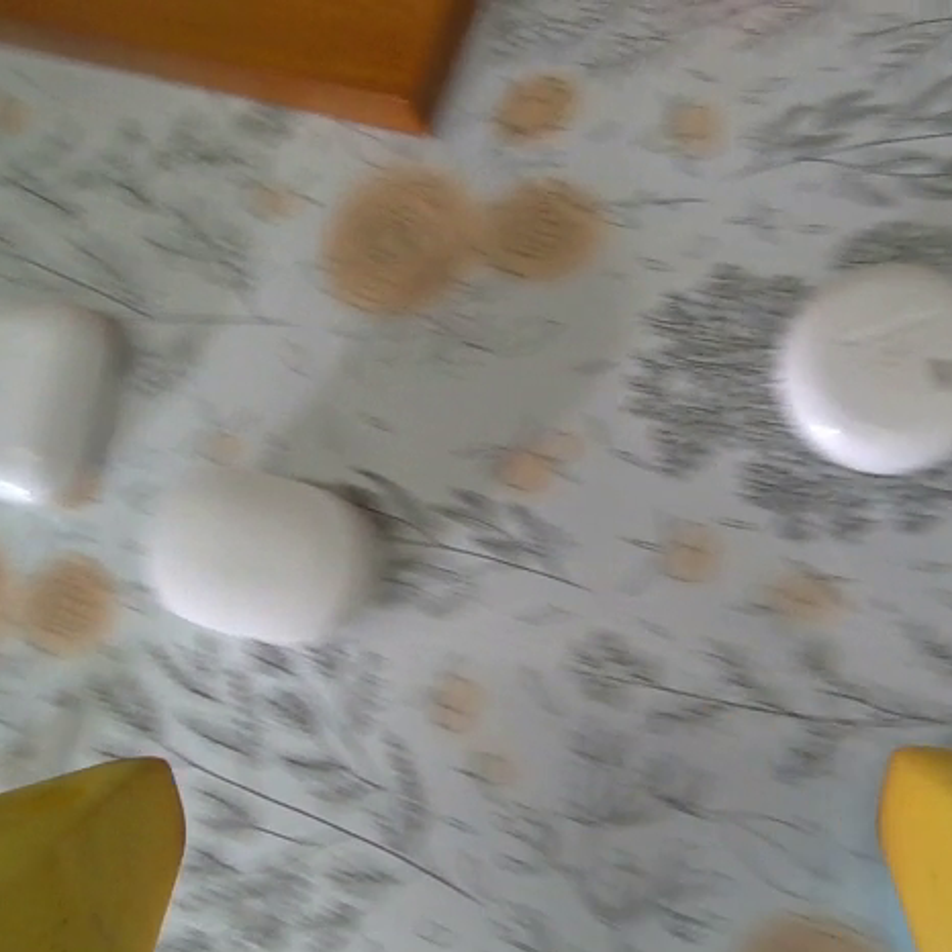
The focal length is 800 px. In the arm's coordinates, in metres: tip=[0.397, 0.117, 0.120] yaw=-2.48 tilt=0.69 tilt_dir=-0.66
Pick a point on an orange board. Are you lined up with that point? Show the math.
Orange board: at (354, 60)
Spot straight below the gripper: (613, 730)
Gap right in the picture ≈ -0.063 m
Gap up in the picture ≈ 0.183 m
Picture right, in the arm's axes = (cos(yaw), sin(yaw)) = (cos(-2.48), sin(-2.48)) = (-0.789, -0.614)
Picture up, in the arm's axes = (-sin(yaw), cos(yaw)) = (0.614, -0.789)
Move = gap right × picture right + gap up × picture up = -0.063 × (-0.789, -0.614) + 0.183 × (0.614, -0.789) = (0.162, -0.106) m
New position = tip + move = (0.397, 0.117) + (0.162, -0.106) = (0.559, 0.011) m
Distance to move = √(0.162² + (-0.106)²) = 0.194 m
Lined up (within 0.02 m)? 0.194 ≥ 0.02, so no
